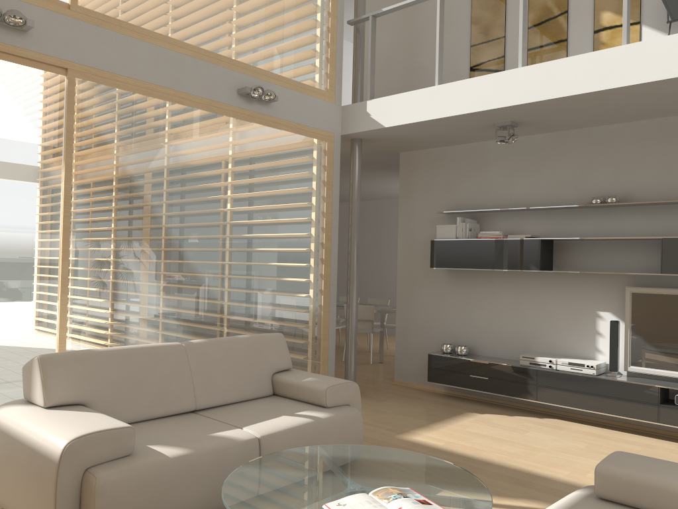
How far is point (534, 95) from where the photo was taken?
4669 millimetres

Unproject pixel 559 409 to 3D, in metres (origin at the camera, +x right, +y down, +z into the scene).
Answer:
(2.09, 1.46, 5.56)

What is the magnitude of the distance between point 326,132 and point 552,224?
239 cm

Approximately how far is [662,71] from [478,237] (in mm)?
2300

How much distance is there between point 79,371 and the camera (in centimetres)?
321

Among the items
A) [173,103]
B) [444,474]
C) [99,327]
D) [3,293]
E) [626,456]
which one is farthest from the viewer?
[173,103]

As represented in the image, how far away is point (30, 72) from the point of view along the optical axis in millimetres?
3831

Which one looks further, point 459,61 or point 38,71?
point 459,61

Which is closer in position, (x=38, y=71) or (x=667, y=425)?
(x=38, y=71)

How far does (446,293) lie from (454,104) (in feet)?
7.09

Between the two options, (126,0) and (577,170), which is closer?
(126,0)

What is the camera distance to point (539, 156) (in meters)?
5.77

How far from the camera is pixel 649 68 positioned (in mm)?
4115

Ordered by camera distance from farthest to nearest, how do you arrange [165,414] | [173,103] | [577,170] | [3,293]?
[577,170], [173,103], [3,293], [165,414]

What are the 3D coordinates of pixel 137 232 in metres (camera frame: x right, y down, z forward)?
(-1.50, -0.16, 4.38)

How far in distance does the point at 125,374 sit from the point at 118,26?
99.0 inches

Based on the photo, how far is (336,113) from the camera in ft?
19.7

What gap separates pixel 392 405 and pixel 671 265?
9.07ft

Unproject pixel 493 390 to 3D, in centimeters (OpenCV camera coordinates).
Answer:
(150, 132, 569)

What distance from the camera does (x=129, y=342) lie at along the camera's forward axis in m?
4.33

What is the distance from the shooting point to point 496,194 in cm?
606

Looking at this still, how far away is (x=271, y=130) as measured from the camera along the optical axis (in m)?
5.35

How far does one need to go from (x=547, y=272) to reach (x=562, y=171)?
0.98 metres
